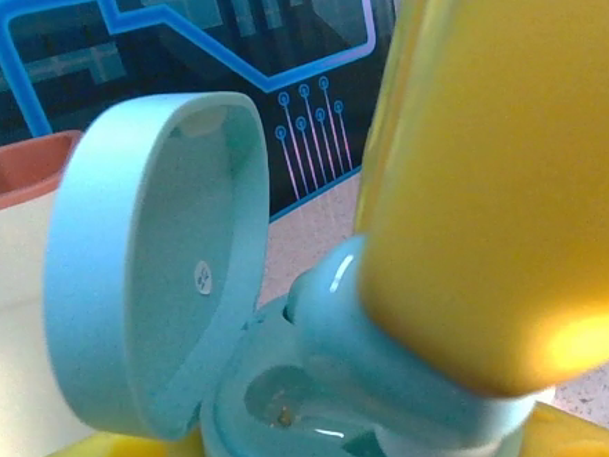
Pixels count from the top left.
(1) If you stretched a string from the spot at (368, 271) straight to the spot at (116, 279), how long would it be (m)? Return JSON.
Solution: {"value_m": 0.022}
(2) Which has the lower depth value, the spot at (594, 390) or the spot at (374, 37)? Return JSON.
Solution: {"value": "spot at (594, 390)"}
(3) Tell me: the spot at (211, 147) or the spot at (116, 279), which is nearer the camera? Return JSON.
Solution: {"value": "spot at (116, 279)"}
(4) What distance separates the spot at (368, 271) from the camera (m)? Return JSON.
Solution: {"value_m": 0.040}
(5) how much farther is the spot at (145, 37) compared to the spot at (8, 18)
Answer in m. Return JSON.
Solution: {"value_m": 0.082}
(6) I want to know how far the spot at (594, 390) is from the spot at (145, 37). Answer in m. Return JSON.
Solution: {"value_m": 0.515}
